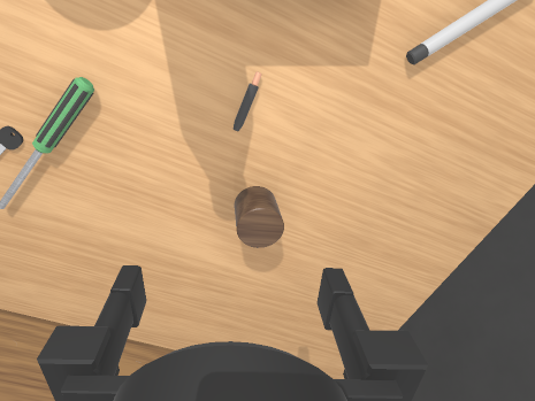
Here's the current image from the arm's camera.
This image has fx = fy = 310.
1. How much further along its pointing direction must the tool tip go to reach the level of point <490, 388>?
The forward distance from the fingertips along the gripper's axis to point <490, 388> is 11.5 cm.
2. Is the tool tip left of the cylinder seen at <258, 217>? (yes/no)
Yes.
3. need to line up on the key seen at <6, 143>, how much each way
Relative to where the gripper currently aims, the key seen at <6, 143> lies 20.5 cm left and 2.3 cm up.
4. side-to-side offset of the marker seen at <482, 13> from fingertips
The side offset from the fingertips to the marker seen at <482, 13> works out to 19.1 cm right.
5. Which way should I jog the tool to line it up with the screwdriver seen at <54, 129>, left or right?
To line up with the screwdriver seen at <54, 129>, the gripper must shift left.
